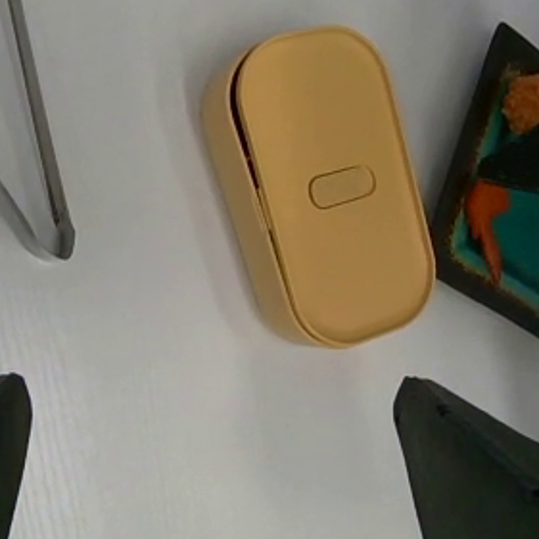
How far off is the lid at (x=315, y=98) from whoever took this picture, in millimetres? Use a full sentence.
Measured from the camera, the lid at (x=315, y=98) is 440 millimetres away.

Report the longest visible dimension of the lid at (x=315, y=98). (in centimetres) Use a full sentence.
Lengthwise, the lid at (x=315, y=98) comes in at around 18.5 centimetres.

